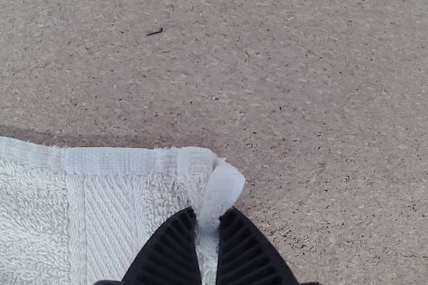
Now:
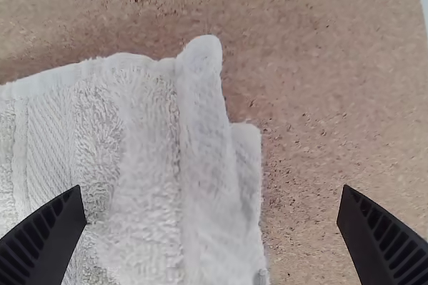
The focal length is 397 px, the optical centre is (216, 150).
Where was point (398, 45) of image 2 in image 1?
out of view
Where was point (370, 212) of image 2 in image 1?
on the gripper
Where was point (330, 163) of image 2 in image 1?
out of view
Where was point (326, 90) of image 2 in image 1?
out of view
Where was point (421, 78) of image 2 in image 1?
out of view
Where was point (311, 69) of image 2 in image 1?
out of view
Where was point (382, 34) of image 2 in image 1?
out of view
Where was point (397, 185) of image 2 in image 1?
out of view
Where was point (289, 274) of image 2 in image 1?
out of view
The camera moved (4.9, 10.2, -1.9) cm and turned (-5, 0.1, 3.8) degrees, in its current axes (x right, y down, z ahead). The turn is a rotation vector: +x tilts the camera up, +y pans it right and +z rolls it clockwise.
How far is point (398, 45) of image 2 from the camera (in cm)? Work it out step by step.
In image 1: out of view, so can't triangulate
Estimated depth ≈ 15.0 cm
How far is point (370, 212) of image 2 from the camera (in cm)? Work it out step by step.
In image 1: it moves with the camera, so can't triangulate
Estimated depth ≈ 11.6 cm
